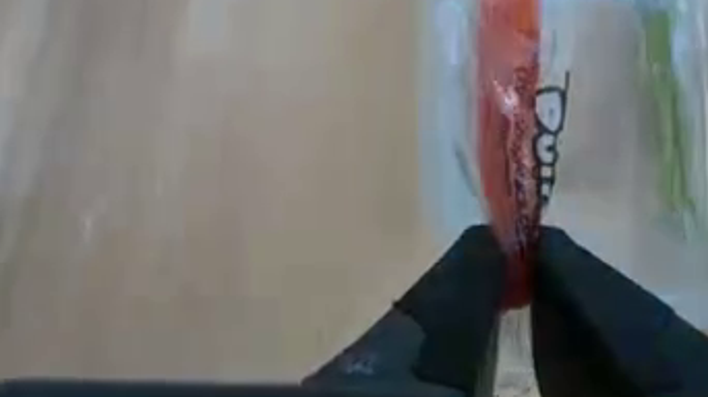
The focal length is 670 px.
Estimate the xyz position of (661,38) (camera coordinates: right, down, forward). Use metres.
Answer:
(0.139, -0.072, 0.282)

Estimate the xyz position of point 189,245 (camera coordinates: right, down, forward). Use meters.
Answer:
(-0.050, 0.014, 0.218)

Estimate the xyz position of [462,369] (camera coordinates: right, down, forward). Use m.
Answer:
(0.010, 0.016, 0.063)

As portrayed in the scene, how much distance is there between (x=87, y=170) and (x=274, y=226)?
0.188 feet

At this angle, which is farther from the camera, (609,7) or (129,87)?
(609,7)

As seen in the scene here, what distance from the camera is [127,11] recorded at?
21.7cm

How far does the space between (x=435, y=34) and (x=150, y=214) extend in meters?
0.118

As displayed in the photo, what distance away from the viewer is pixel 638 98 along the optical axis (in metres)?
0.277

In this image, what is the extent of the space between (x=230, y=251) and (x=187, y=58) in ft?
0.207

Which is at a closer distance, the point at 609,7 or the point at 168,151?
the point at 168,151

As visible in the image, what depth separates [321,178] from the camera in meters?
0.232

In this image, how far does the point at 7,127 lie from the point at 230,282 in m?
0.078

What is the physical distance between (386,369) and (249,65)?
178 mm

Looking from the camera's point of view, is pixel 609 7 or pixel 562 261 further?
pixel 609 7

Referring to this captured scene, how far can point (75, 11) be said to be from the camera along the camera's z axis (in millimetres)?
212

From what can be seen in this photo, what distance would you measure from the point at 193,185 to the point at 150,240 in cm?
2.1

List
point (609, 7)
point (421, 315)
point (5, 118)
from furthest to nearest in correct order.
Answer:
1. point (609, 7)
2. point (5, 118)
3. point (421, 315)

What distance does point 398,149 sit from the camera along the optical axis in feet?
0.793

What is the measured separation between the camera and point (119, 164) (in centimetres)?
21.3

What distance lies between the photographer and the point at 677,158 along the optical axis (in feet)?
0.921

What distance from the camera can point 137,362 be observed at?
0.212 m

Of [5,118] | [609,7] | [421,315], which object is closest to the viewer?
[421,315]

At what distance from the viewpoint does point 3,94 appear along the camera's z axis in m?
0.205
